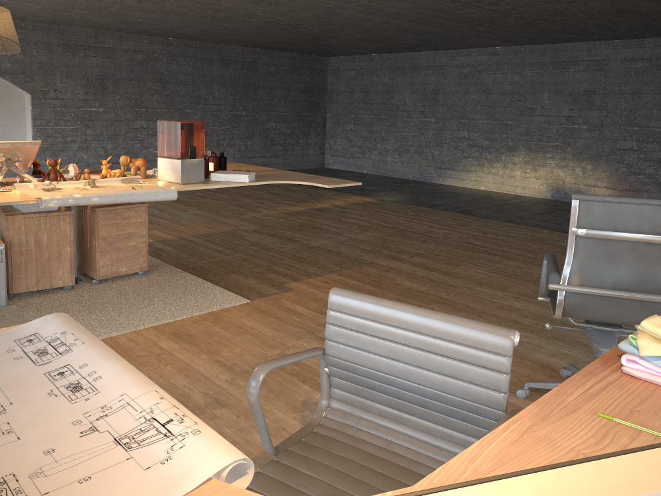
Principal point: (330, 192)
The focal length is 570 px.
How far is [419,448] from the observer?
138 centimetres

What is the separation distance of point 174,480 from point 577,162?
31.3 ft

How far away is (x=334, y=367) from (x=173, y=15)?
7.27 m

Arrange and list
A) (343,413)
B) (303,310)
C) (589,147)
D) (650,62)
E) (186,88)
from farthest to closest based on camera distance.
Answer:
(186,88), (589,147), (650,62), (303,310), (343,413)

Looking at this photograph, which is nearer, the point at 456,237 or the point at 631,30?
the point at 456,237

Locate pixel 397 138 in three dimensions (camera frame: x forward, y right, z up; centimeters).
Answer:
(1206, 141, 114)

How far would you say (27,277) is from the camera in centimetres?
377

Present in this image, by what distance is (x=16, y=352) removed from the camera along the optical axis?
132cm

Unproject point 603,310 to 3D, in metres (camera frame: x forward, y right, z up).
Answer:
(2.31, 1.11, -0.48)

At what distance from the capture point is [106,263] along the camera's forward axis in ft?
13.5

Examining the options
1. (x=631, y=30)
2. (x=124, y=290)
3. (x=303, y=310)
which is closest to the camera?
(x=303, y=310)

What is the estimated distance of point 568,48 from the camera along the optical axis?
9.32 m

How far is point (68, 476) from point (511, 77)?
1017 centimetres

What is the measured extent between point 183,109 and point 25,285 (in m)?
7.58

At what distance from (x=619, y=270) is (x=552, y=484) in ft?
7.45

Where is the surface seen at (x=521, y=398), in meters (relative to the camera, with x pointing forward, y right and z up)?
(2.68, 0.90, -0.97)

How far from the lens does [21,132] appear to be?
30.7 ft

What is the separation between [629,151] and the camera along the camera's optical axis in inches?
345

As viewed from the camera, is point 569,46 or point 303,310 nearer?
point 303,310

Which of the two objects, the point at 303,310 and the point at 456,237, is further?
the point at 456,237

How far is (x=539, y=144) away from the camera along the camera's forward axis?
32.1ft

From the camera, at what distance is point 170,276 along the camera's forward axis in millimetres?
4359

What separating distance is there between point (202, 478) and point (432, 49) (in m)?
10.8
